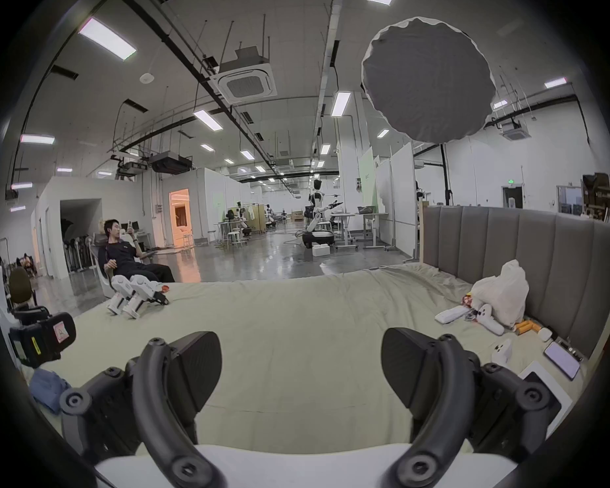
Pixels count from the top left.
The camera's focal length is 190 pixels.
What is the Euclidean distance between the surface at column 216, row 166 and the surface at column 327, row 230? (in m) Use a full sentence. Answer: A string stretched from the surface at column 216, row 166 to the surface at column 327, row 230 would measure 5.67 meters.
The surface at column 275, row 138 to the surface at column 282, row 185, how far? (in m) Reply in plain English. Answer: Straight-line distance, the surface at column 275, row 138 to the surface at column 282, row 185: 2.09 meters.
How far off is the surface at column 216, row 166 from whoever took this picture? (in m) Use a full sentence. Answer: Looking through the camera, the surface at column 216, row 166 is about 6.73 meters away.
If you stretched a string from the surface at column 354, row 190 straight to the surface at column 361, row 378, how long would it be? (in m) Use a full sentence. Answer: The surface at column 354, row 190 and the surface at column 361, row 378 are 5.76 meters apart.
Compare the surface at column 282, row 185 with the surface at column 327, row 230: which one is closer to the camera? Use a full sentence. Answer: Measured from the camera, the closer of the surface at column 282, row 185 and the surface at column 327, row 230 is the surface at column 327, row 230.
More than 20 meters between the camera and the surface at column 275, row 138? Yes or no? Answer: No
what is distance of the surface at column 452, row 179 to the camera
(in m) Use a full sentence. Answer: The camera is separated from the surface at column 452, row 179 by 5.71 meters.
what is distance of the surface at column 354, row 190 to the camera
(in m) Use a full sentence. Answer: The estimated depth of the surface at column 354, row 190 from the camera is 5.54 meters.
